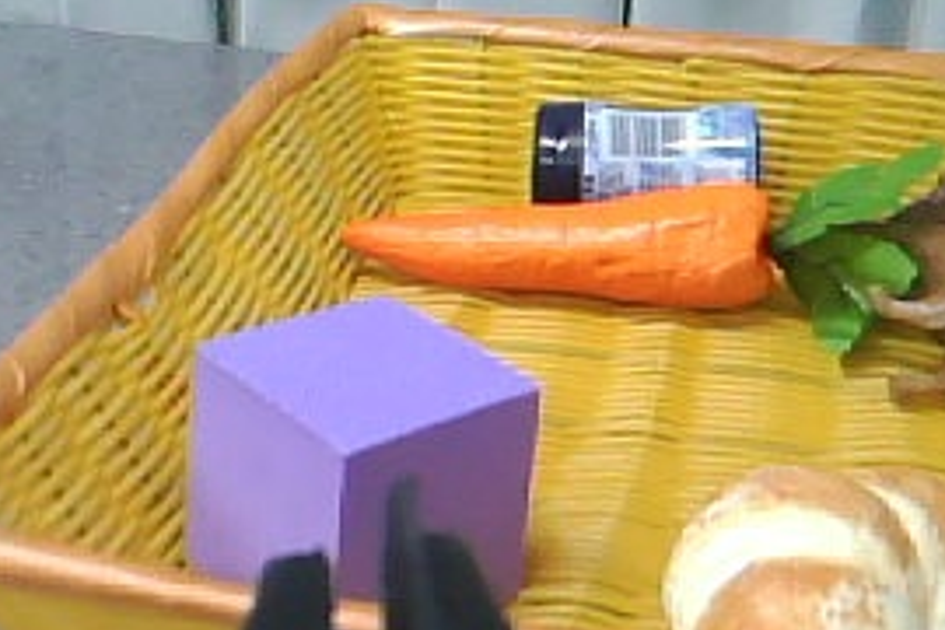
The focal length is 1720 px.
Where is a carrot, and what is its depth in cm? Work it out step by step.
Position in the image: (656, 246)
Edge pixels: (348, 245), (764, 245)
Size in pixels = 764 − 348 = 416 px
Actual size ≈ 13.8 cm
Depth = focal length × actual size / size in pixels = 1720 × 13.8 / 416 = 57.1 cm
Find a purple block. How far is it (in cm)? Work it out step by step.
Position in the image: (337, 404)
Edge pixels: (195, 437), (534, 457)
Size in pixels = √((534 − 195)² + (457 − 437)²) = 340 px
Actual size ≈ 8.0 cm
Depth = focal length × actual size / size in pixels = 1720 × 8.0 / 340 = 40.5 cm
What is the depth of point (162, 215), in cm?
51.6
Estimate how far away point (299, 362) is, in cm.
40.3
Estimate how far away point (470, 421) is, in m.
0.387
